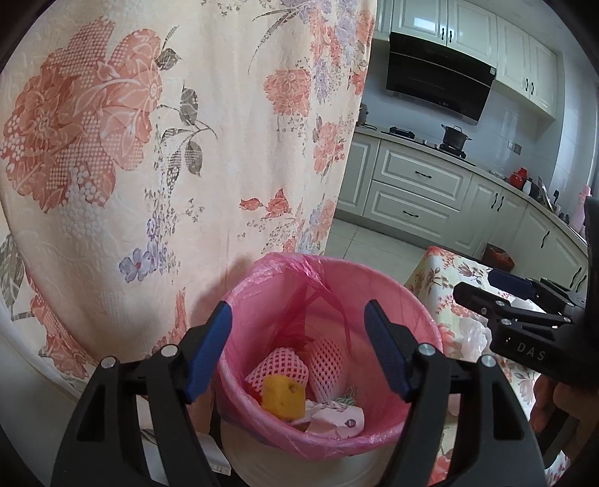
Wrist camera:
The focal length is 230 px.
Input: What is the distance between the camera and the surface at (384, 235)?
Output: 1814mm
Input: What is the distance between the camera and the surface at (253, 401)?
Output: 143mm
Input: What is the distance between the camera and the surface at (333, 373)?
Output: 321mm
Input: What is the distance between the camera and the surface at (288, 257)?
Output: 293mm
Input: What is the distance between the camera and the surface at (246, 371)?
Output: 291mm
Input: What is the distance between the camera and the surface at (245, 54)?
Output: 158mm
